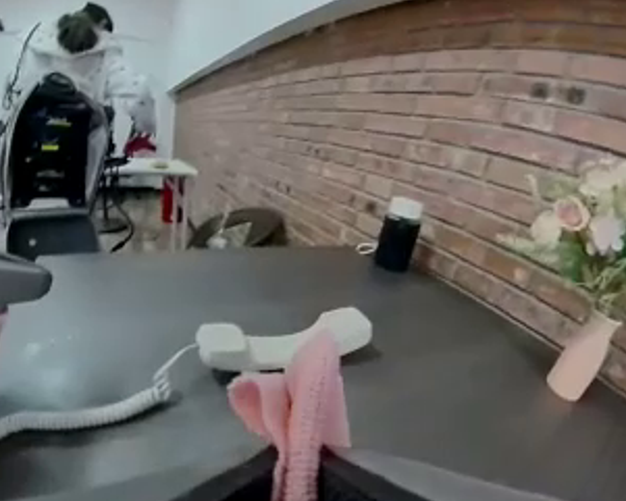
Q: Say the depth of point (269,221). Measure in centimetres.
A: 129.8 cm
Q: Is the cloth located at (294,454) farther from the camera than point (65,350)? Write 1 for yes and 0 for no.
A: 0
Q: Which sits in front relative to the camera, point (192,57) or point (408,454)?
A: point (408,454)
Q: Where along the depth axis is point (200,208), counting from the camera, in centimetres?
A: 262.6 cm
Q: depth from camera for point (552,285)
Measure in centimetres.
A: 50.4 cm
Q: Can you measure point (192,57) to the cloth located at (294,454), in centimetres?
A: 293.4 cm
